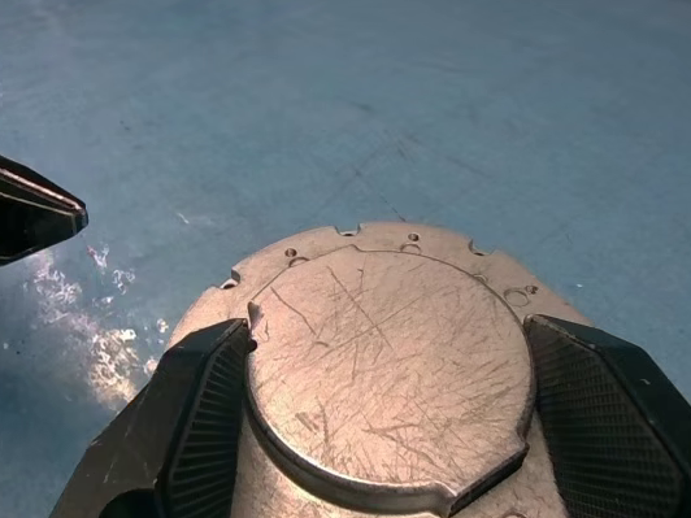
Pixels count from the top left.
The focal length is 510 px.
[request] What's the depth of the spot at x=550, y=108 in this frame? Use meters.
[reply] Approx. 0.259 metres
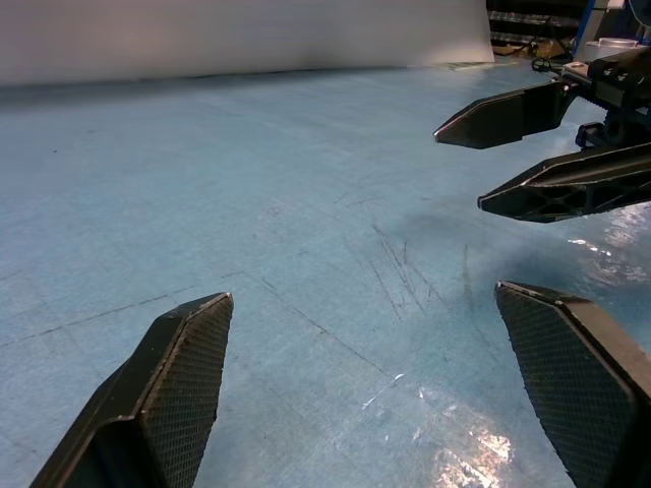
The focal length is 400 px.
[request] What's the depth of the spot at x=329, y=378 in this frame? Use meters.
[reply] Approx. 0.141 metres
